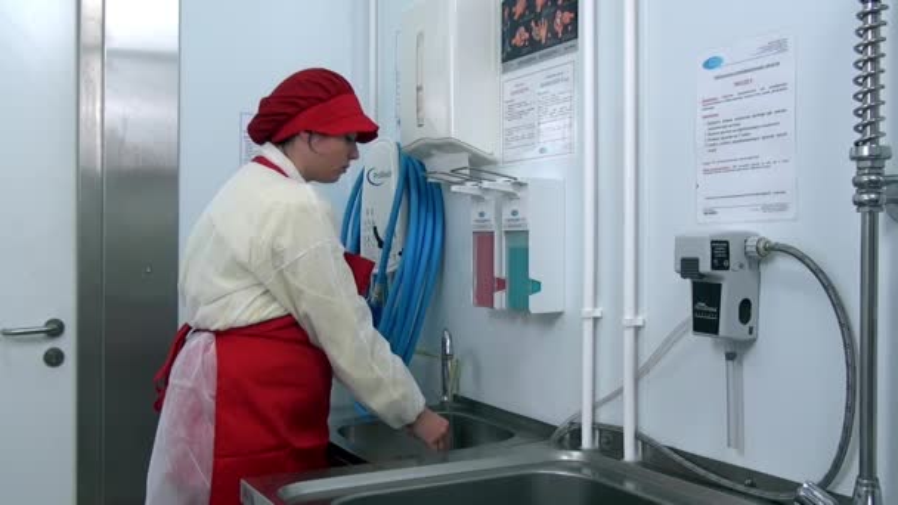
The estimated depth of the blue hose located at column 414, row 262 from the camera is 293 cm.
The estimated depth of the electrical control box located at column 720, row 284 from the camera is 209 cm.
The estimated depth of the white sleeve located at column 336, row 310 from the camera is 241 cm.
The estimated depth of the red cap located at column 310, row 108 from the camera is 252 cm.
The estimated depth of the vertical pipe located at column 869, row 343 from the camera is 187 cm.
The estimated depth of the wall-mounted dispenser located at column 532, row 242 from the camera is 253 cm.
